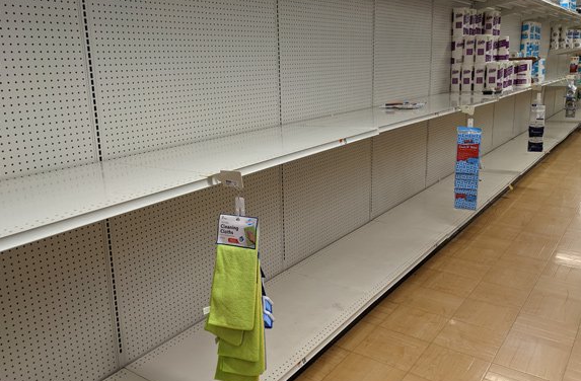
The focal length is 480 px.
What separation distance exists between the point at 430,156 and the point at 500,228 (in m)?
0.91

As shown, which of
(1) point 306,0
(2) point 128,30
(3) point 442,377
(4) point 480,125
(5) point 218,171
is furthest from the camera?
(4) point 480,125

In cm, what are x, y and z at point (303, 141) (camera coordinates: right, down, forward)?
(5, -20, 200)

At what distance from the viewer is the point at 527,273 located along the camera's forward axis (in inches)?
125

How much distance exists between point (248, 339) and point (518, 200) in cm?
415

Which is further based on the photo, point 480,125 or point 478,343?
point 480,125

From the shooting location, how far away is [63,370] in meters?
1.71

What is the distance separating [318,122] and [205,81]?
793mm

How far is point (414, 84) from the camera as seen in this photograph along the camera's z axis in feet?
13.1

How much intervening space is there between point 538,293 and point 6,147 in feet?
9.28

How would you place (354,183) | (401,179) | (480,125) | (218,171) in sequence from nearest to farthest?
(218,171) → (354,183) → (401,179) → (480,125)

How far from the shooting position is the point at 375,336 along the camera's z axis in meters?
2.44

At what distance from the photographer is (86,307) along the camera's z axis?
5.74 feet

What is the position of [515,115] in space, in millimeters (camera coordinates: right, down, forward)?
(3336, -1121, 7211)

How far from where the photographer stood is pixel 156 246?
1984mm

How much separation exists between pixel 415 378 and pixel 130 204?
151 centimetres

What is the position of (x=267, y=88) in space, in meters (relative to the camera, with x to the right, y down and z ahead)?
(-0.12, -0.52, 2.46)

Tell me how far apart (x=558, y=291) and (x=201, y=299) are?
212cm

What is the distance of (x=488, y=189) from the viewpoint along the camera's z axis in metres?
4.40

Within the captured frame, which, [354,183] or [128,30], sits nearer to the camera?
[128,30]

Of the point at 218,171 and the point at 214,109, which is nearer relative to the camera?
the point at 218,171

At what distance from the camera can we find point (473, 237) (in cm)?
381

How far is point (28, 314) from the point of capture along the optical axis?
157 centimetres
